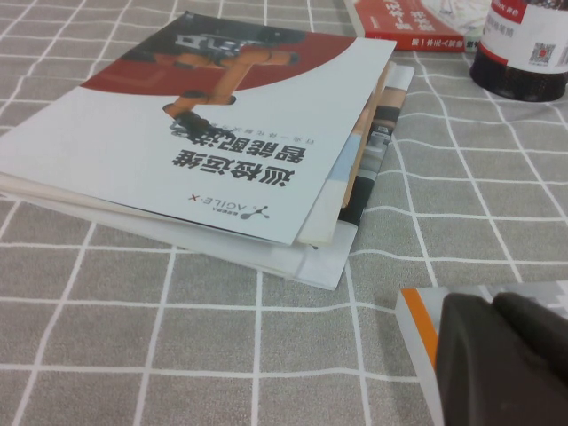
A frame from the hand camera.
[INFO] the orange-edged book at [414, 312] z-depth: 25 centimetres.
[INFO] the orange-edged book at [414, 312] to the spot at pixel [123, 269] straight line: 15 centimetres.
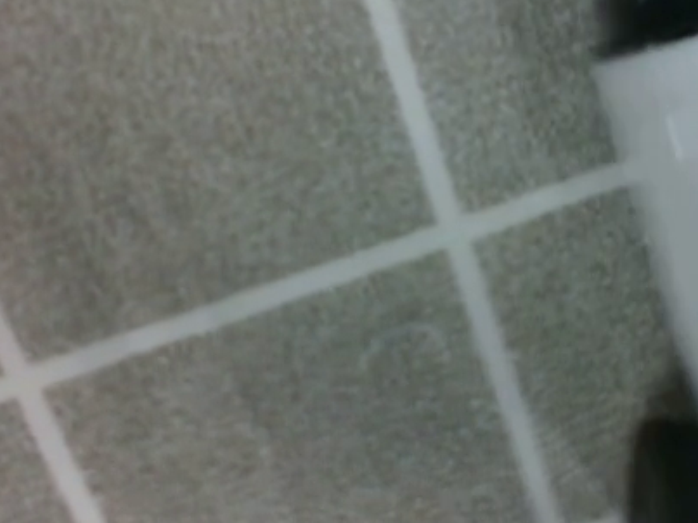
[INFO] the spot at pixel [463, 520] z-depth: 12 centimetres.
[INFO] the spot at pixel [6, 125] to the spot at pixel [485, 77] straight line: 5 centimetres.
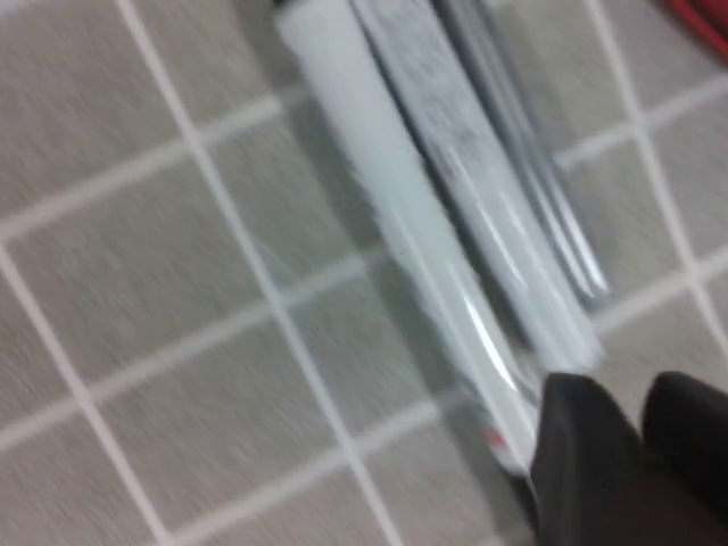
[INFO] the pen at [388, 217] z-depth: 15 centimetres.
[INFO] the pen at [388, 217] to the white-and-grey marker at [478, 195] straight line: 2 centimetres.
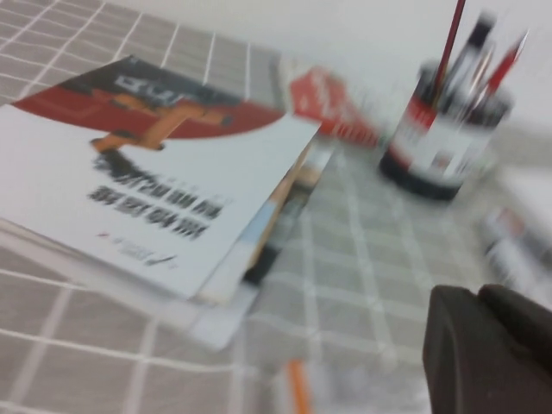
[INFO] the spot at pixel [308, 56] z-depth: 73 centimetres.
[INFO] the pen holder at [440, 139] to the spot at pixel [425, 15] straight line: 32 centimetres.
